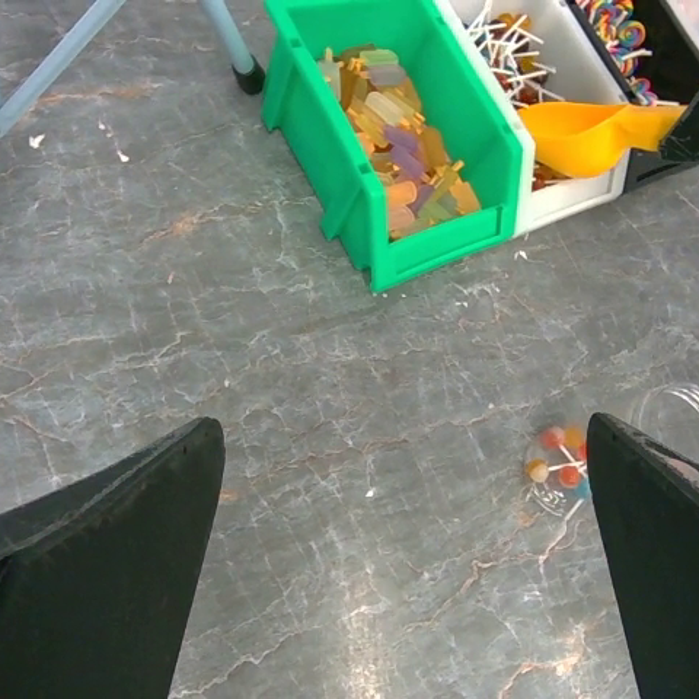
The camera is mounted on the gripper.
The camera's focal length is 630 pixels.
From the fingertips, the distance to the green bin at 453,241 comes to 28.5 cm.
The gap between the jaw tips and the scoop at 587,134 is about 33.1 cm.
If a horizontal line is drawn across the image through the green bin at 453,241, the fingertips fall below it.
